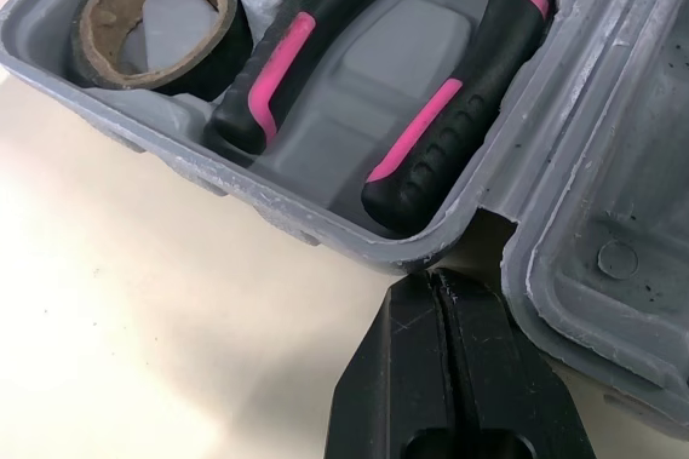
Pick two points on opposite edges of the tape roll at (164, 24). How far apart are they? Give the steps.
Physical size ≈ 4.2 cm
Opposite edges: (76, 14), (249, 34)
Apparent size = √((249 − 76)² + (34 − 14)²) = 174 px
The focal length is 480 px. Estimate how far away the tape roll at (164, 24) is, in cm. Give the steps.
Distance from the camera = focal length × physical size / apparent size = 480 × 4.2 / 174 = 11.6 cm
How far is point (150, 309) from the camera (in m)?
0.105
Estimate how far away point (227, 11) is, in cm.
10.8
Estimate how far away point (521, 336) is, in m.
0.071
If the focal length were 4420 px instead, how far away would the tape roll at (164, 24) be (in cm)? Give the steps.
Distance from the camera = focal length × physical size / apparent size = 4420 × 4.2 / 174 = 106.7 cm
